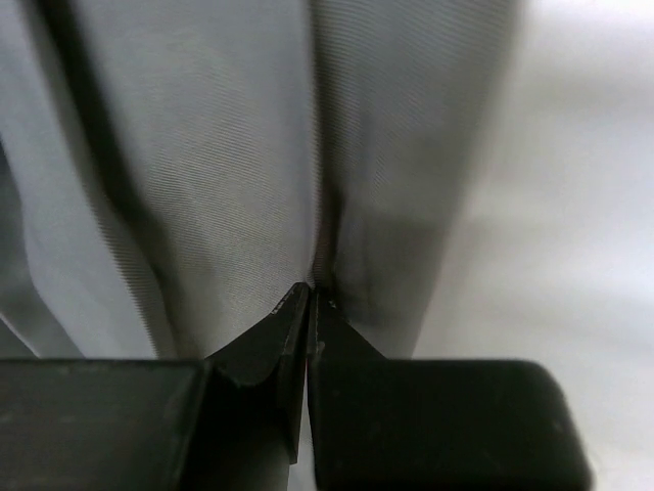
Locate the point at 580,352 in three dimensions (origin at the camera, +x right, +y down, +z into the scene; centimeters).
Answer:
(8.4, 3.4, 13.2)

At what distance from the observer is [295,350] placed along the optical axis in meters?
0.089

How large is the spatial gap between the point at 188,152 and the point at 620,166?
125mm

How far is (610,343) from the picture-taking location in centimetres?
12.8

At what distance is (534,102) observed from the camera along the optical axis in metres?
0.101

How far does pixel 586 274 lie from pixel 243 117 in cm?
11.4

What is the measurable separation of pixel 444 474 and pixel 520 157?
100 millimetres

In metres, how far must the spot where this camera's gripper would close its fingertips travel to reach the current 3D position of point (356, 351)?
0.066

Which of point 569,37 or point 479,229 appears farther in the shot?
point 479,229

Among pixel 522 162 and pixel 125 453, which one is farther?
pixel 522 162

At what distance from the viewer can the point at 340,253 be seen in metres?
0.136

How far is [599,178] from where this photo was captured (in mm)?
106

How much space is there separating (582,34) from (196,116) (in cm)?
10.5

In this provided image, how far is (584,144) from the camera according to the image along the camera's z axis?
103 millimetres

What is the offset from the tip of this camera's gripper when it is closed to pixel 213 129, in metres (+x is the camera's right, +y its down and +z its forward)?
(-0.030, -0.055, -0.024)

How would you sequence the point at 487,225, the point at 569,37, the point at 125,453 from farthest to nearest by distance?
the point at 487,225
the point at 569,37
the point at 125,453

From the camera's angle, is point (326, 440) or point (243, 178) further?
point (243, 178)

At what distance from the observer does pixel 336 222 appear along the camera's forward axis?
0.431ft

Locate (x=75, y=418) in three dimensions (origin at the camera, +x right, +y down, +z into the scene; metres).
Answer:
(-0.020, 0.013, 0.031)

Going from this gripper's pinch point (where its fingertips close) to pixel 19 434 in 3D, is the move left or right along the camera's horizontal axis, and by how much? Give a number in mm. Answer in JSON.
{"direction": "left", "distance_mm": 17}

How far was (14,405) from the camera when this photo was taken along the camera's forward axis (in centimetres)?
3.2

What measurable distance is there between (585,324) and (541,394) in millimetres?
114

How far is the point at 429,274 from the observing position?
0.431 feet

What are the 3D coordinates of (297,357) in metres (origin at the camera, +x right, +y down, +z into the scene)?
(-0.007, 0.024, 0.089)

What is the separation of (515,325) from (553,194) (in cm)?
4.7

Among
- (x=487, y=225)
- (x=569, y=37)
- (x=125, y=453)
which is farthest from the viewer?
(x=487, y=225)
